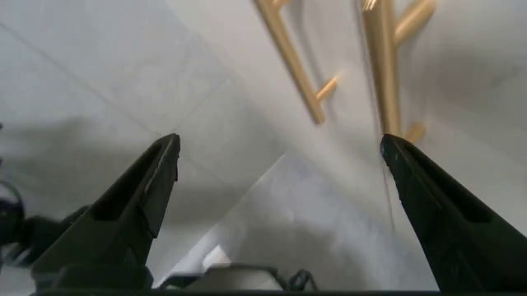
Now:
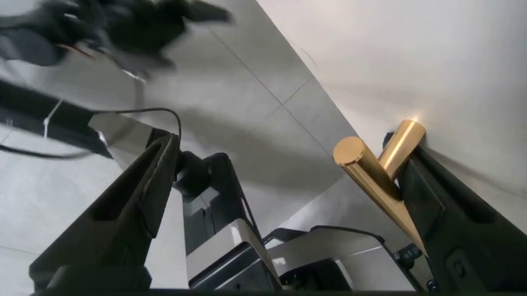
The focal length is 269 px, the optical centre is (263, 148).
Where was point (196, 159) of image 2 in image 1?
[51, 224]
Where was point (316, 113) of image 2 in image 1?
[201, 146]
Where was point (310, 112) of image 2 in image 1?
[195, 146]
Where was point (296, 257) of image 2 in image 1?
out of view
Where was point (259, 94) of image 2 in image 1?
[133, 134]
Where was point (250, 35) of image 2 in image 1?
[112, 73]
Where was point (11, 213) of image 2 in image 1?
out of view
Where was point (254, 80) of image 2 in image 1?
[124, 120]
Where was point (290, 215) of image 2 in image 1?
[188, 249]
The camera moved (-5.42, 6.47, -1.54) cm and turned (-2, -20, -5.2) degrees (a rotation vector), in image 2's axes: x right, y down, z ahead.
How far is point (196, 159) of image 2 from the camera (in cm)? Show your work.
In image 1: (51, 224)
Lens distortion: small
Corrected for the turn = (51, 224) rotated by (2, 20, 5.2) degrees = (171, 189)
Disparity in y = 189 - 159 = 30 px
Pixels from centre = 189 - 148 = 41 px
Depth = (focal length * move down - pixels from centre * move ahead) / disparity = (269 * 6.47 - 41 * (-1.54)) / 30 = (1740.43 - (-63.14)) / 30 = 1803.57 / 30 = 60.1 cm
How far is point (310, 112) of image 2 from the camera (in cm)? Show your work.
In image 1: (195, 146)
Lens distortion: small
Corrected for the turn = (195, 146) rotated by (2, 20, 5.2) degrees = (291, 135)
Disparity in y = 135 - 112 = 23 px
Pixels from centre = 135 - 148 = -13 px
Depth = (focal length * move down - pixels from centre * move ahead) / disparity = (269 * 6.47 - (-13) * (-1.54)) / 23 = (1740.43 - 20.02) / 23 = 1720.41 / 23 = 74.8 cm
